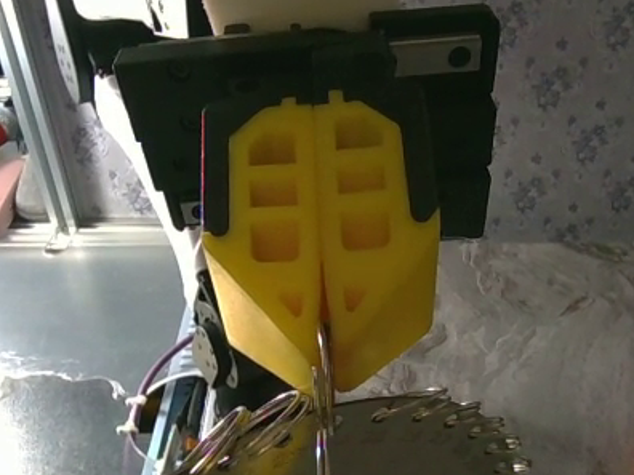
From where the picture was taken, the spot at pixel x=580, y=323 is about sixty centimetres away.
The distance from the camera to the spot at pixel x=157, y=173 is nineteen centimetres.
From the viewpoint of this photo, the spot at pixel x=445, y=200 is nineteen centimetres away.
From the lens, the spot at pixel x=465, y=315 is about sixty-one centimetres away.
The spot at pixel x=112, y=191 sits seventy-five centimetres from the camera.
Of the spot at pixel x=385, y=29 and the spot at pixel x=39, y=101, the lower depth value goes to the spot at pixel x=385, y=29.
